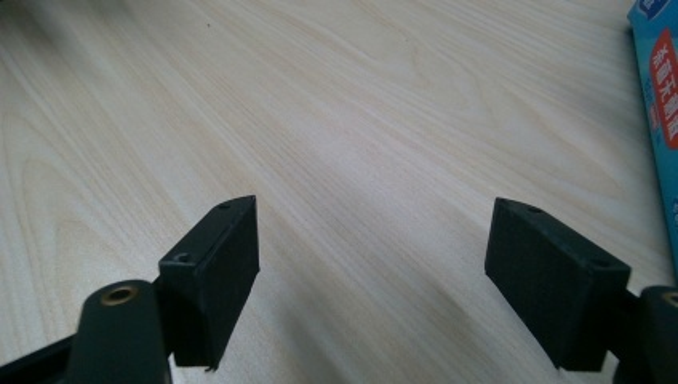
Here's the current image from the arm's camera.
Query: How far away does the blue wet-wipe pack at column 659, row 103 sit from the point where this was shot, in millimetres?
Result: 136 mm
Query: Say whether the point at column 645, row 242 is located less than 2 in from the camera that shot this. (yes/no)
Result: No
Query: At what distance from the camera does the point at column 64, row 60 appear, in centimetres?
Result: 19.4 cm
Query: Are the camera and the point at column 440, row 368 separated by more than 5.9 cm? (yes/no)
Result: Yes
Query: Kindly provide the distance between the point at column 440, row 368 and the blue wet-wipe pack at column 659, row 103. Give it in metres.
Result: 0.133 m
